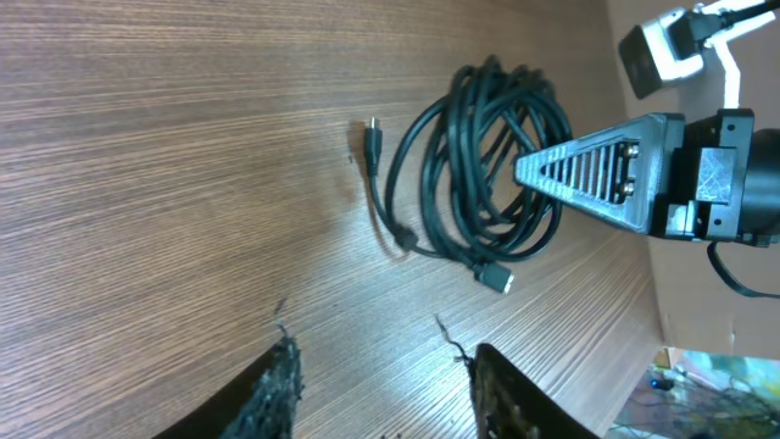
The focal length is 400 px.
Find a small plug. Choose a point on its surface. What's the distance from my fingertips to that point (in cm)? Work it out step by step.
Where the fingertips would meet: at (386, 360), depth ~ 9.5 cm
Small plug: at (372, 140), depth ~ 35.2 cm
Forward = object depth - fingertip depth = 35.2 - 9.5 = 25.7 cm
Right of the fingertips ~ -1.6 cm
Down from the fingertips ~ -10.5 cm
Straight-line distance = sqrt(forward**2 + right**2 + down**2) = sqrt(25.7**2 + (-1.6)**2 + (-10.5)**2) = 27.8 cm
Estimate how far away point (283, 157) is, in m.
0.308
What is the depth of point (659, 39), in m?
0.223
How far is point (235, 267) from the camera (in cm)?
27.9
